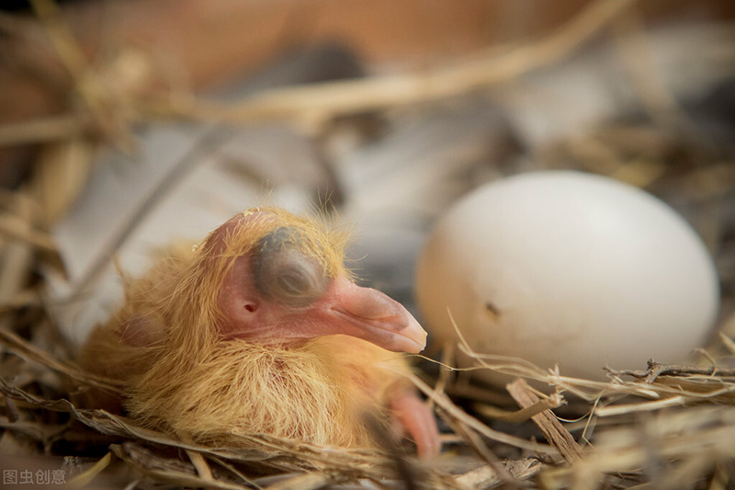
How big is the white egg along its longest side?
(A) 6 mm
(B) 38 mm
(C) 11 mm
(D) 20 mm
Answer:
B
What's the white egg's width?
(A) 26 mm
(B) 39 mm
Answer:
A
